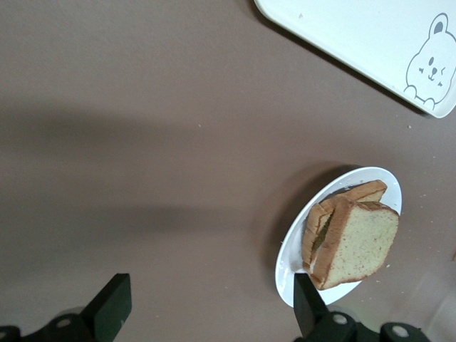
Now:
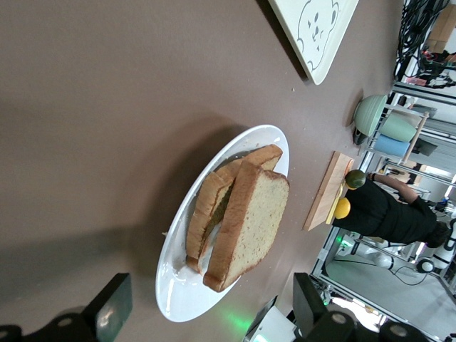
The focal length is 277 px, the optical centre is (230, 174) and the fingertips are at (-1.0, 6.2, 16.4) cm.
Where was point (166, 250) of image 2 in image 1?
[282, 253]
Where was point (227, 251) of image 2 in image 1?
[326, 261]
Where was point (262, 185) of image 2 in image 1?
[358, 215]
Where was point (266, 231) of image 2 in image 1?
[371, 252]
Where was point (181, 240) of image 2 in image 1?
[297, 249]
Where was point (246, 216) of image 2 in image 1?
[343, 237]
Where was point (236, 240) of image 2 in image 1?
[334, 254]
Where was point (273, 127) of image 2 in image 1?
[375, 168]
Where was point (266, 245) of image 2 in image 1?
[373, 264]
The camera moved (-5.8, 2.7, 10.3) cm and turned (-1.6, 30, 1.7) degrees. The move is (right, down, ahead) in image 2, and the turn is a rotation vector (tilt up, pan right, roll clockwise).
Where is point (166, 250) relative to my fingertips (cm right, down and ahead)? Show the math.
In image 1: (282, 253)
Lens distortion: small
Corrected for the turn = (282, 253) rotated by (1.6, -30, -1.7) degrees = (135, 248)
Shift in x = 135 − 166 = -31 px
Pixels from centre = 135 − 230 = -95 px
Depth = (focal length × move right − pixels from centre × move ahead) ÷ shift = (277 × (-5.8) − (-95) × 10.3) ÷ (-31) = (-1606.6 − (-978.5)) ÷ (-31) = -628.1 ÷ (-31) = 20.3 cm
Right of the camera = (x − centre x) × depth ÷ focal length = (166 − 230) × 20.3 ÷ 277 = -4.7 cm
Down from the camera = (y − centre y) × depth ÷ focal length = (250 − 174) × 20.3 ÷ 277 = 5.6 cm
Offset = (right, down, depth) − fingertips = (-4.7, 5.6, 20.3) − (-1.0, 6.2, 16.4) = (-3.7, -0.6, 3.9) cm
Would closing now pinch that exact spot? no
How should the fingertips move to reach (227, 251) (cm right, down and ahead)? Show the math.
In image 1: (326, 261)
Lens distortion: small
Corrected for the turn = (326, 261) rotated by (1.6, -30, -1.7) degrees = (179, 249)
Shift in x = 179 − 227 = -48 px
Pixels from centre = 179 − 230 = -51 px
Depth = (focal length × move right − pixels from centre × move ahead) ÷ shift = (277 × (-5.8) − (-51) × 10.3) ÷ (-48) = (-1606.6 − (-525.3)) ÷ (-48) = -1081.3 ÷ (-48) = 22.5 cm
Right of the camera = (x − centre x) × depth ÷ focal length = (227 − 230) × 22.5 ÷ 277 = -0.2 cm
Down from the camera = (y − centre y) × depth ÷ focal length = (251 − 174) × 22.5 ÷ 277 = 6.3 cm
Offset = (right, down, depth) − fingertips = (-0.2, 6.3, 22.5) − (-1.0, 6.2, 16.4) = (0.8, 0.1, 6.1) cm
Would closing now pinch that exact spot? no
